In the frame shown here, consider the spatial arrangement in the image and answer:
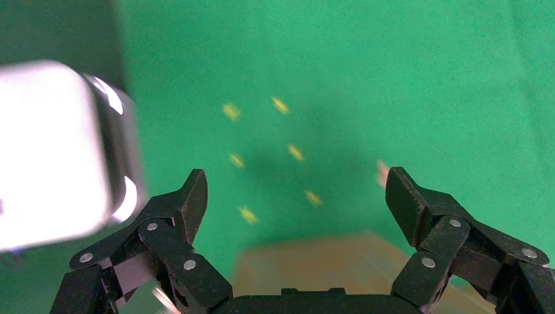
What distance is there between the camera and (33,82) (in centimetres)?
41.7

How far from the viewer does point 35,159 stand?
0.418 metres

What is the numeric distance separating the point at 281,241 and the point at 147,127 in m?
0.252

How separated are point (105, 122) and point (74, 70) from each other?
0.291 feet

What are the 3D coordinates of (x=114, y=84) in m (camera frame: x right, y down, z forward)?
(-0.241, -0.110, 0.414)

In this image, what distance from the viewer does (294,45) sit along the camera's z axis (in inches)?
15.66

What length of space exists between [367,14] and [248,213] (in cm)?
32.3

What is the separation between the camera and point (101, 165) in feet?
1.357

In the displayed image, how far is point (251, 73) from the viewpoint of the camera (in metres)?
0.402

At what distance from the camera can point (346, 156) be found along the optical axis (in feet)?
1.295

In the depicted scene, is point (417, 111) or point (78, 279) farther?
point (417, 111)

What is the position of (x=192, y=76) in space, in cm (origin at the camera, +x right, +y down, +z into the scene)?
(-12.4, -12.0, 40.6)

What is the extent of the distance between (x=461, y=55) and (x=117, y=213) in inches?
20.96

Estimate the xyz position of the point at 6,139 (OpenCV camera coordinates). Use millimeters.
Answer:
(-404, -31, 420)

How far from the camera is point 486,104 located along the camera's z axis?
1.256ft

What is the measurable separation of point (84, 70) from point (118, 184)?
0.579 feet

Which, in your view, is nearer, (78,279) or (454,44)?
(78,279)

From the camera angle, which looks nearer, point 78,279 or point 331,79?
point 78,279

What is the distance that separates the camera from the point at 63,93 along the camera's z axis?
1.360 feet

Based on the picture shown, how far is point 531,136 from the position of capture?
1.245 ft

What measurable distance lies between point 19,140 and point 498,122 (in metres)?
0.683
